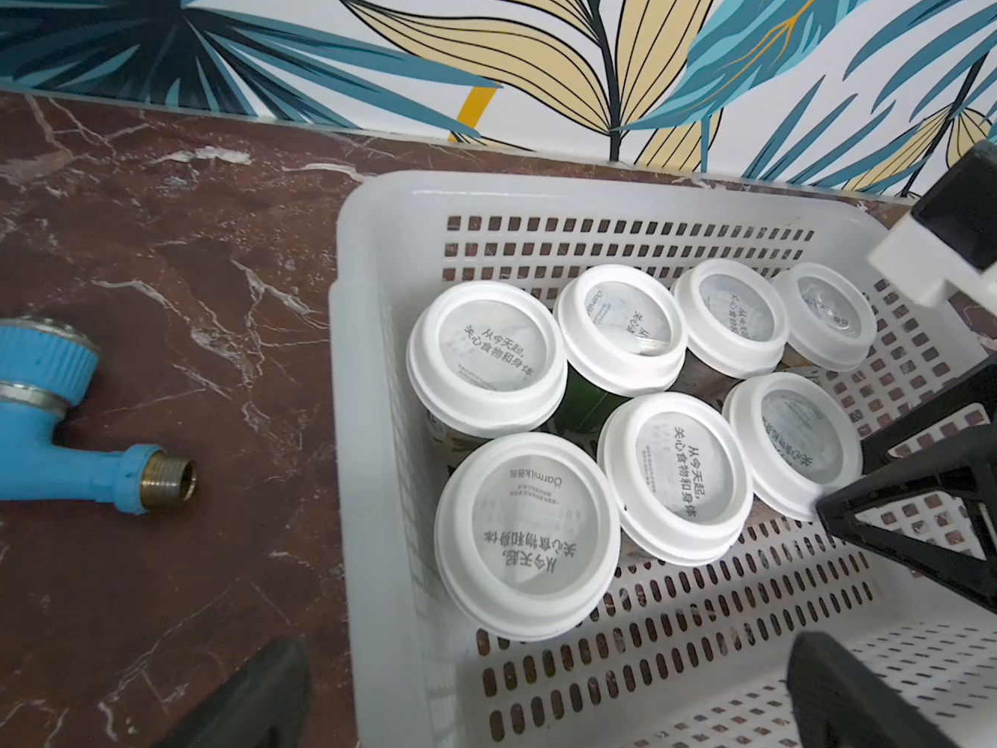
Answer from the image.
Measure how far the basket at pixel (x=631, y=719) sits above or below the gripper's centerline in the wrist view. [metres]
down 0.154 m

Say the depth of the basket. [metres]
0.234 m

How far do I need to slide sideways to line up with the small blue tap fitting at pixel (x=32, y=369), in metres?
left 0.216 m

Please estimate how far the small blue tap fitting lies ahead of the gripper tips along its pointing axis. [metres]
0.126 m

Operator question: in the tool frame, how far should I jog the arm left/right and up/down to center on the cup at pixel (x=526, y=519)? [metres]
left 0.008 m; down 0.049 m

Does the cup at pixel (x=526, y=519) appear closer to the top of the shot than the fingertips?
yes

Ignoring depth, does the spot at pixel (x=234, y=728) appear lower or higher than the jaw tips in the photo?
lower

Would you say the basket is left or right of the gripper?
right

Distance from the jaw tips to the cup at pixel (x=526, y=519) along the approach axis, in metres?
0.087 m

